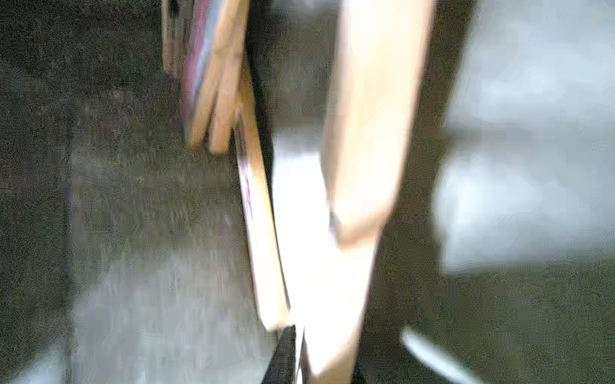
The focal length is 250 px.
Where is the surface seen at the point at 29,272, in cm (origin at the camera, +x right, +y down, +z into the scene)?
(-13.0, 3.5, 12.1)

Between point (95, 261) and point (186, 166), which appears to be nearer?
point (95, 261)

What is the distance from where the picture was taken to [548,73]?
37 mm

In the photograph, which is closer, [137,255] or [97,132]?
[137,255]

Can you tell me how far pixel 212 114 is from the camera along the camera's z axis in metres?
0.155

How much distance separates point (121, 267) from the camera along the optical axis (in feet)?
0.441

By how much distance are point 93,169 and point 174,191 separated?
4.6 cm

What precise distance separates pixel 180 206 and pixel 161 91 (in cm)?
8.5

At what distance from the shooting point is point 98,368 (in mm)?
112

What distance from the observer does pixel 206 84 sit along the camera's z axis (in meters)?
0.137

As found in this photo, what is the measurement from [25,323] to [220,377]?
3.49 inches

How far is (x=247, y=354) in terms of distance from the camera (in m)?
0.145

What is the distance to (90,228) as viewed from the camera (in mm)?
137

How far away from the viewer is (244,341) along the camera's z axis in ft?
0.481

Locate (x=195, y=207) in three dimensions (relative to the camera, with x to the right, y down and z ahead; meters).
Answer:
(-0.073, 0.009, 0.166)

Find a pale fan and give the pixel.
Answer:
(315, 276)

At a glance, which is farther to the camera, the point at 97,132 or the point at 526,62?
the point at 97,132
